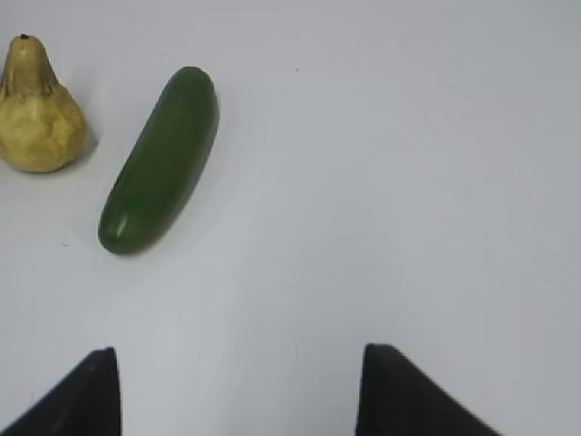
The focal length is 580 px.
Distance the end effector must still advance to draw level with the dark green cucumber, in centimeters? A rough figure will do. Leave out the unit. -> 30
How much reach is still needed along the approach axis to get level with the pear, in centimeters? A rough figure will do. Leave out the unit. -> 31
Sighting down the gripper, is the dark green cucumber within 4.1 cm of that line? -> no
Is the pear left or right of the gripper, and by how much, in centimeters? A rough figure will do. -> left: 13
